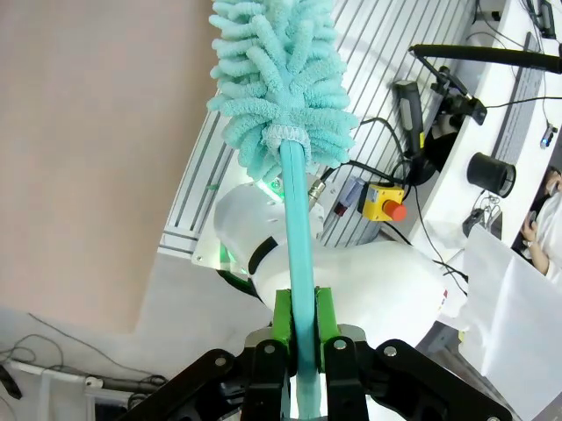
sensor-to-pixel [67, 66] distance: 27.4 centimeters
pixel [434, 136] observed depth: 69.1 centimeters
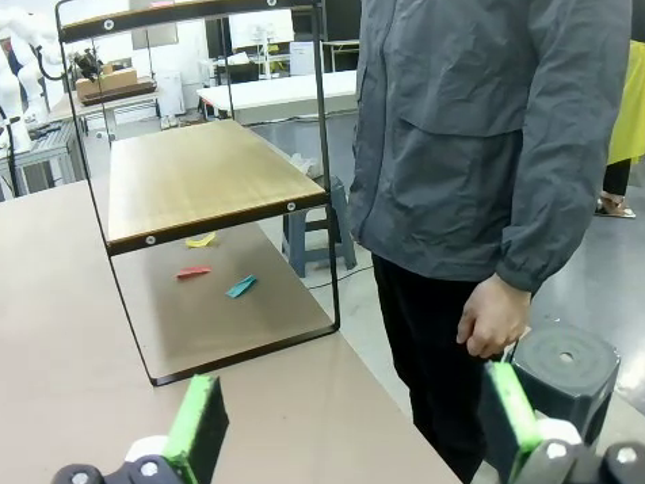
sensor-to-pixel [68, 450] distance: 37.8 centimeters
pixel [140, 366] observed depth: 48.7 centimeters
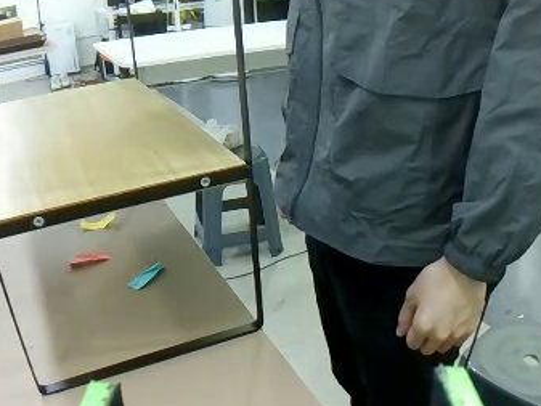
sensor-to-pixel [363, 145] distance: 63.9 centimeters
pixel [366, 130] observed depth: 62.7 centimeters
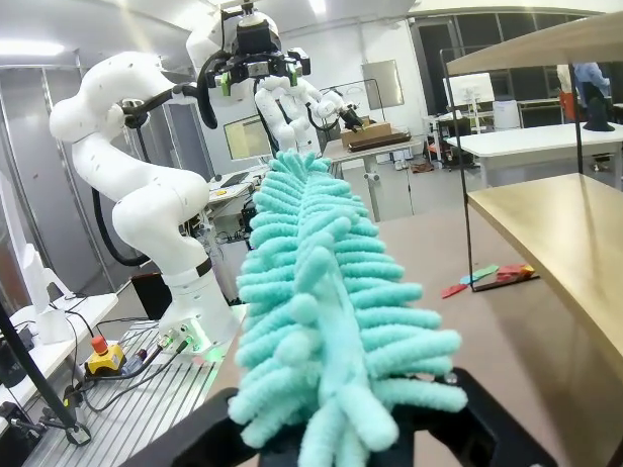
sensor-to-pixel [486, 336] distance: 43.0 centimeters
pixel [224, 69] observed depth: 48.9 centimeters
